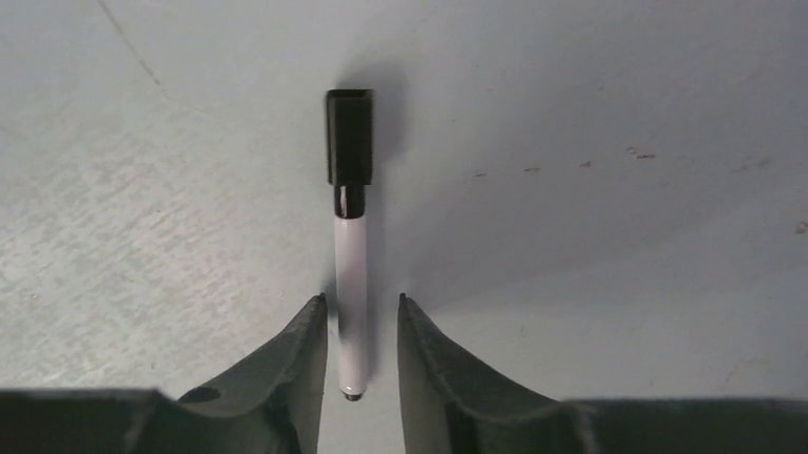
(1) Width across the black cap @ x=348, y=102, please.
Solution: 1 centimeter.
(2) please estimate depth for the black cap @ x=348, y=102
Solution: 11 centimeters.
